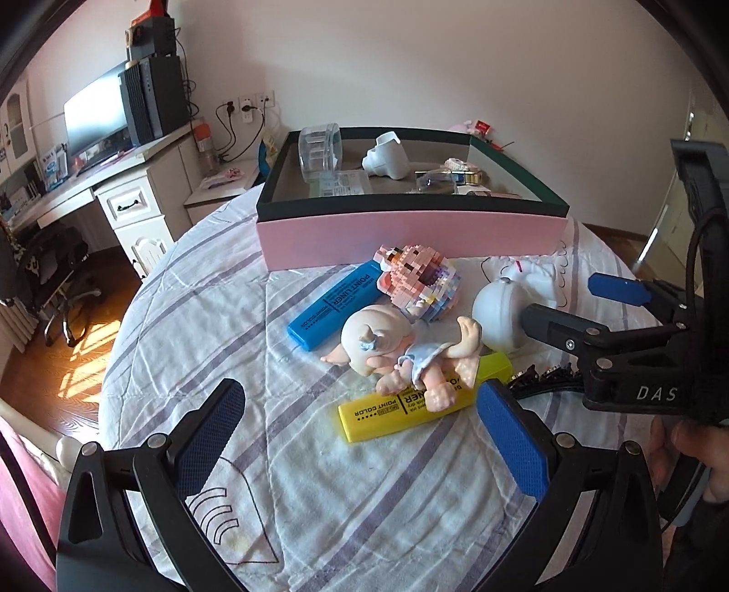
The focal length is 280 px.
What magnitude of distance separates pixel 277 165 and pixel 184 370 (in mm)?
203

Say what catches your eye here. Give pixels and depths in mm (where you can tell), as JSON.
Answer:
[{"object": "baby doll", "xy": [401, 350], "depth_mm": 137}, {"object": "blue highlighter", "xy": [336, 300], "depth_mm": 176}, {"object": "yellow highlighter", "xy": [418, 396], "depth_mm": 132}, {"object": "striped tablecloth", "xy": [319, 514], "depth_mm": 98}, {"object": "office chair", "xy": [41, 272]}]

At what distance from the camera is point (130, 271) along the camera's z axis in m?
1.274

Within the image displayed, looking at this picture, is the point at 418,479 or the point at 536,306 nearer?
the point at 418,479

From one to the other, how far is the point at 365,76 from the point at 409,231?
119.1 cm

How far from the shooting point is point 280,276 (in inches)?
8.27

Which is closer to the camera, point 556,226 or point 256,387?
point 256,387

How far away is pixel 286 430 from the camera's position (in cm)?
12.8

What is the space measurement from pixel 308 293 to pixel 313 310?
2.9 centimetres

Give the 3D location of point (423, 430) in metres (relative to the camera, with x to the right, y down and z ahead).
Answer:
(0.033, 0.066, 0.128)

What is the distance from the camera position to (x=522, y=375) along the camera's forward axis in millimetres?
137

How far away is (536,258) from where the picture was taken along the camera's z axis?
0.229m

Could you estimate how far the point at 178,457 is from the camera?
57 millimetres

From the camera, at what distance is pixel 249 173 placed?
101.2cm

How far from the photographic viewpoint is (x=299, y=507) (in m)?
0.100

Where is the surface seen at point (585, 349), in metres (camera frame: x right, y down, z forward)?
(0.099, 0.022, 0.092)

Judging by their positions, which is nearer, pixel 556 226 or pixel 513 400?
pixel 513 400

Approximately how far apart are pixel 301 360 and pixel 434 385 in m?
0.078
